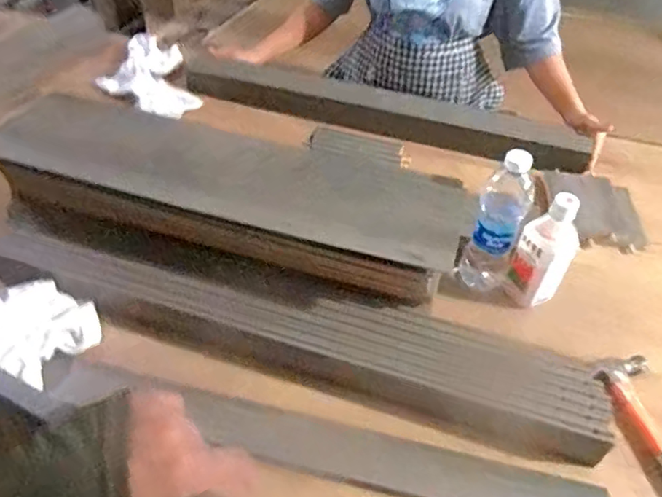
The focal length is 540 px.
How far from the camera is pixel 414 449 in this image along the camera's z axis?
63.9cm

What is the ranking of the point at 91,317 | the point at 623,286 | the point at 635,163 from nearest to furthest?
the point at 91,317
the point at 623,286
the point at 635,163

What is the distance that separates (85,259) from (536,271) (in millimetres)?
631

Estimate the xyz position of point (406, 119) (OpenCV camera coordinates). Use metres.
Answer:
(0.154, -0.266, 1.108)

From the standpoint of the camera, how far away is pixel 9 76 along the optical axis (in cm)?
116.1

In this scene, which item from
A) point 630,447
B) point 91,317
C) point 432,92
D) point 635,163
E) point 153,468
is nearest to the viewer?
point 153,468

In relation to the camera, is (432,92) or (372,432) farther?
(432,92)

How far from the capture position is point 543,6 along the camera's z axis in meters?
1.124

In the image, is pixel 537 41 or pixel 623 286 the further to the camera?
pixel 537 41

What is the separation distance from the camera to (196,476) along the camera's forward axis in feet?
0.992

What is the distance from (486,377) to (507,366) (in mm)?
28

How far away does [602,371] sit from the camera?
702mm

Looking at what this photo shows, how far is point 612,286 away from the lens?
857 mm

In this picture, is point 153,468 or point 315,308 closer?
point 153,468

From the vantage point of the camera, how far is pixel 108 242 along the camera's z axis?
757 mm

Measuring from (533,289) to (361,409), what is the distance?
306 millimetres

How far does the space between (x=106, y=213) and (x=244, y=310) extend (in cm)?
24.5

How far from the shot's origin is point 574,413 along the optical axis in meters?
0.609

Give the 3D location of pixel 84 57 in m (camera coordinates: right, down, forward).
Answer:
(-0.599, -0.463, 1.294)

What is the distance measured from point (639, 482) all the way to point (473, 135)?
2.246 ft

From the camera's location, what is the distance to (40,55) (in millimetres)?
1257

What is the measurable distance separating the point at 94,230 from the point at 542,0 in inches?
38.87

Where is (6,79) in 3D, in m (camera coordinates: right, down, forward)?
(-0.695, -0.361, 1.138)
